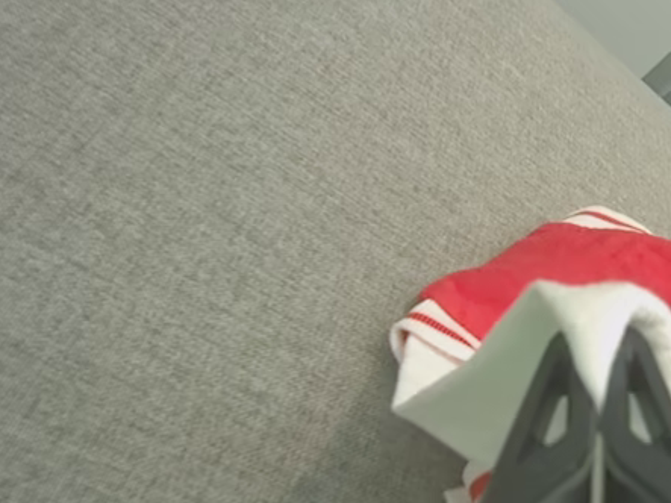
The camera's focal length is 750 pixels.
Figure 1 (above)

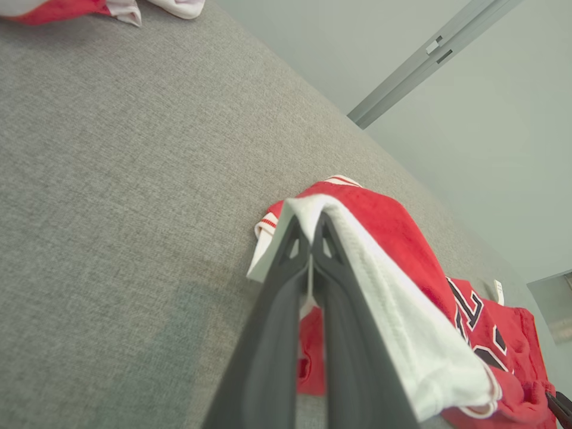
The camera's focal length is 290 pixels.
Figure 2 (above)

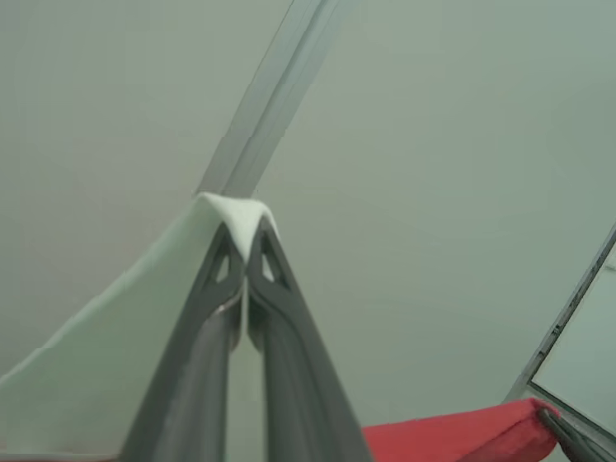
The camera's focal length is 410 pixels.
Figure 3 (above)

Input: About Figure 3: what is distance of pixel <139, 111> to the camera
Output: 349 mm
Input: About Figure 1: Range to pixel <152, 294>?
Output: 176 mm
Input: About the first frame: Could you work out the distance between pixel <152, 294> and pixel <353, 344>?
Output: 46 mm
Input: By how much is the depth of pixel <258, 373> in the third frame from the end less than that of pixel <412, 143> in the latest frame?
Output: 415 mm
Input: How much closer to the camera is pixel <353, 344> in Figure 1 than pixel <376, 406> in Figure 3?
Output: 628 mm
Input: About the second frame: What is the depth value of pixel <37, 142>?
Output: 134 mm
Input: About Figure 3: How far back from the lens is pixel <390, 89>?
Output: 528 mm
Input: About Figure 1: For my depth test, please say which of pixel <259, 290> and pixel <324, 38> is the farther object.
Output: Pixel <324, 38>
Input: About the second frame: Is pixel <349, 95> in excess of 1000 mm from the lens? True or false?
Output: False
